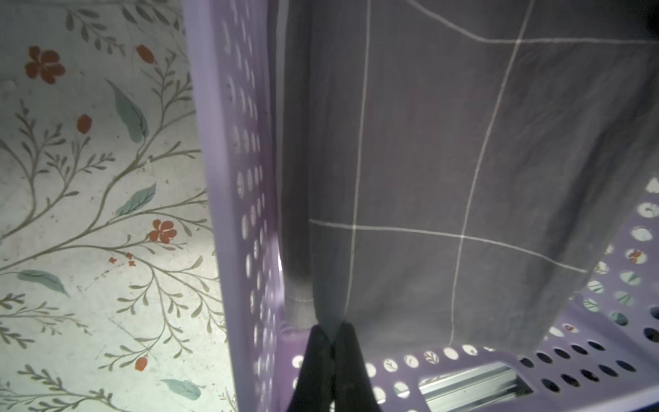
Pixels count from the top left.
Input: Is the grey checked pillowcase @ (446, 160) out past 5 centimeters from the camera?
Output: yes
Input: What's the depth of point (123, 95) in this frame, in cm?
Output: Around 12.6 centimeters.
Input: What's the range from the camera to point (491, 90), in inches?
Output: About 3.6 inches from the camera.
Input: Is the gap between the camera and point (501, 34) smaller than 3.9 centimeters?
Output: no
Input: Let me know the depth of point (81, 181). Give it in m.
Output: Roughly 0.130 meters from the viewpoint.
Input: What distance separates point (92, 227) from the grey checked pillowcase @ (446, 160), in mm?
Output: Around 194 millimeters, point to point.
